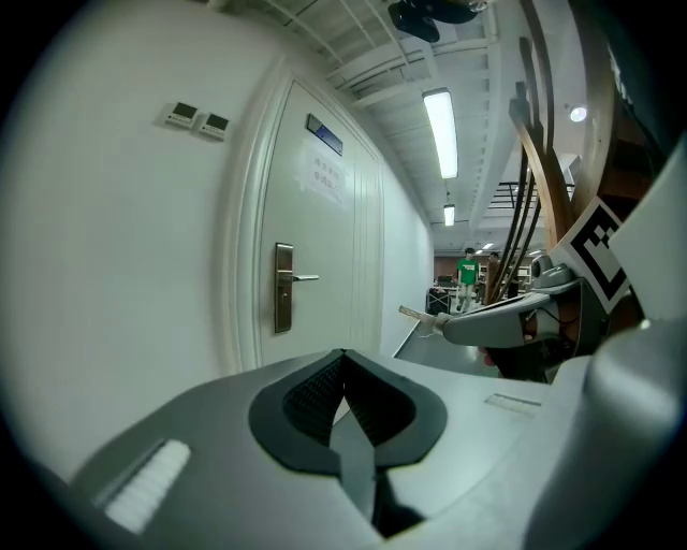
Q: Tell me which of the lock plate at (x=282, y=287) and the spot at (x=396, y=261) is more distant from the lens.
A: The spot at (x=396, y=261) is more distant.
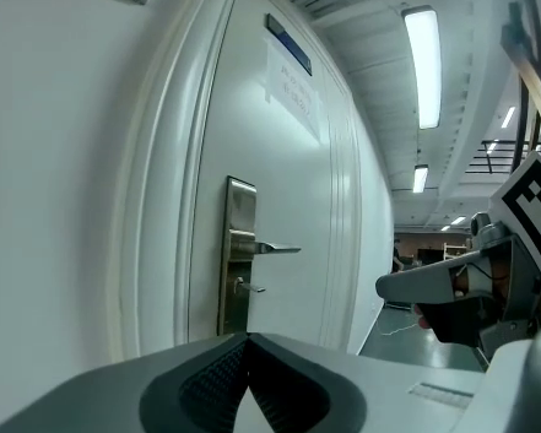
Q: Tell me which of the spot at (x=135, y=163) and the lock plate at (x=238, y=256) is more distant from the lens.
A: The lock plate at (x=238, y=256) is more distant.
